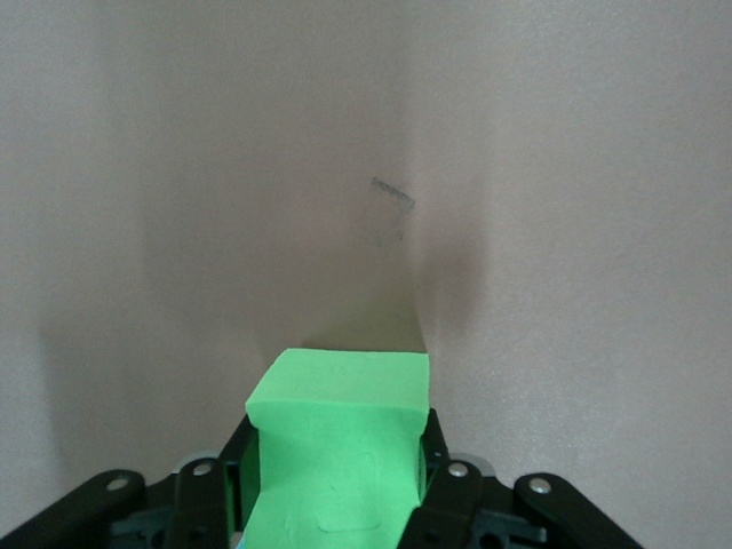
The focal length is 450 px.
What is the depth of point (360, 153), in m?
0.179
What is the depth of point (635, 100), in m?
0.160
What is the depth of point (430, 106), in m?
0.171
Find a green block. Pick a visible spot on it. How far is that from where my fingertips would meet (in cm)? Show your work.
Where the fingertips would meet: pixel (341, 446), depth ≈ 16.4 cm
Green block: pixel (339, 416), depth ≈ 13.4 cm
Ahead = object depth − fingertip depth = 13.4 − 16.4 = -3.0 cm
Right of the fingertips ≈ 0.1 cm
Down from the fingertips ≈ -2.1 cm
Straight-line distance = √(ahead² + right² + down²) = √((-3.0)² + 0.1² + (-2.1)²) = 3.7 cm
